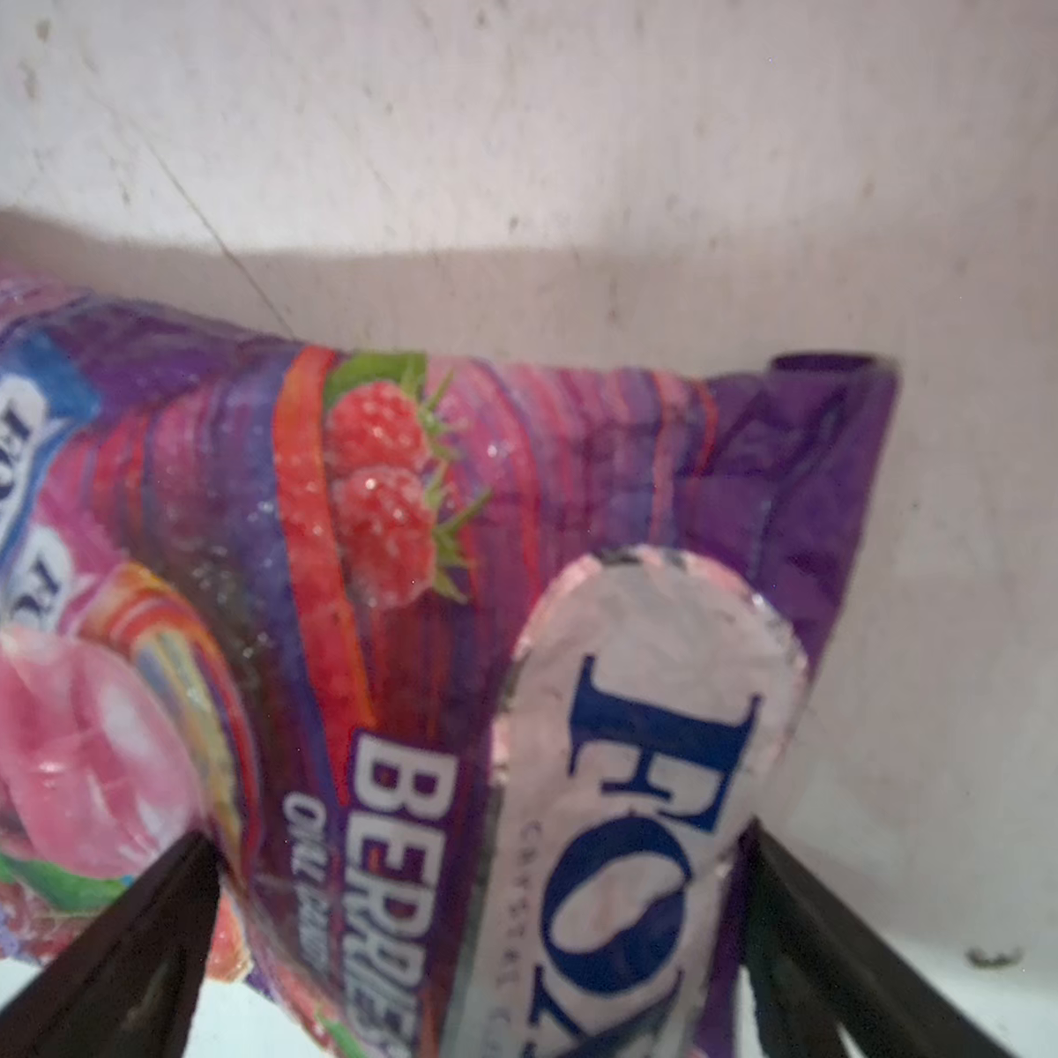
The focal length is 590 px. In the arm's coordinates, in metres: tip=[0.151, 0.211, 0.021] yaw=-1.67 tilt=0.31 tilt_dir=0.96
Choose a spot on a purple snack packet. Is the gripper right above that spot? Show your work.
Purple snack packet: at (410, 619)
Spot straight below the gripper: (454, 865)
Gap right in the picture ≈ 0.000 m
Gap up in the picture ≈ 0.049 m
Picture right, in the arm's axes = (cos(yaw), sin(yaw)) = (cos(-1.67), sin(-1.67)) = (-0.099, -0.995)
Picture up, in the arm's axes = (-sin(yaw), cos(yaw)) = (0.995, -0.099)
Move = gap right × picture right + gap up × picture up = 0.000 × (-0.099, -0.995) + 0.049 × (0.995, -0.099) = (0.049, -0.005) m
New position = tip + move = (0.151, 0.211) + (0.049, -0.005) = (0.200, 0.206) m
Length of the move = √(0.049² + (-0.005)²) = 0.049 m
Lined up (within 0.02 m)? 0.049 ≥ 0.02, so no
